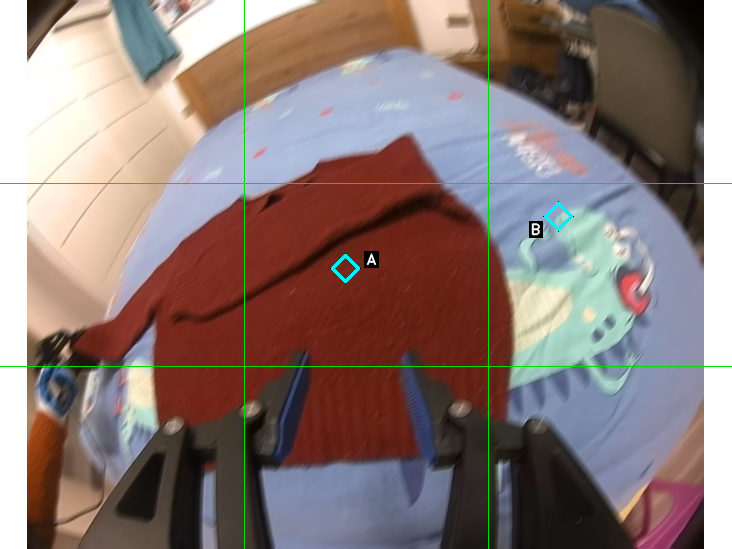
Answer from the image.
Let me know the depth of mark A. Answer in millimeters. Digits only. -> 295
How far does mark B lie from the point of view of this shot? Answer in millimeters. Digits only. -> 264
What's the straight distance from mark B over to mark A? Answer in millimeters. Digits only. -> 271
